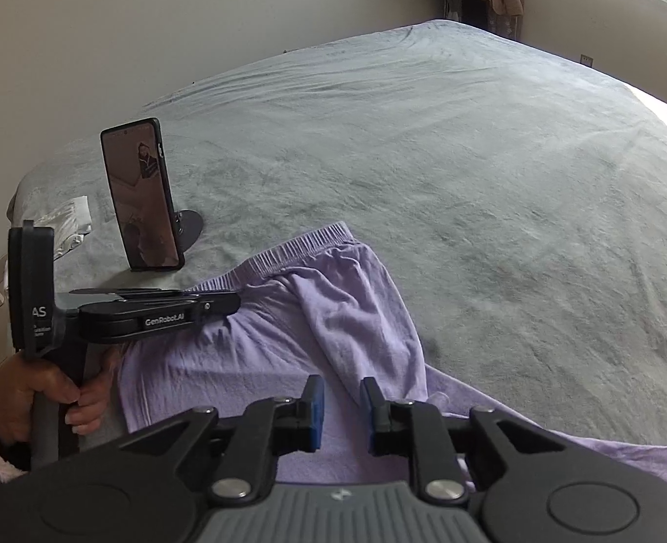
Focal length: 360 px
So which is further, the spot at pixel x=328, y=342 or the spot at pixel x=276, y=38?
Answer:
The spot at pixel x=276, y=38.
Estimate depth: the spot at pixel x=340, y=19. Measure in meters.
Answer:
1.68 metres.
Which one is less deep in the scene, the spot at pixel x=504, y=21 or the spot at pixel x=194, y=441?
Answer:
The spot at pixel x=194, y=441.
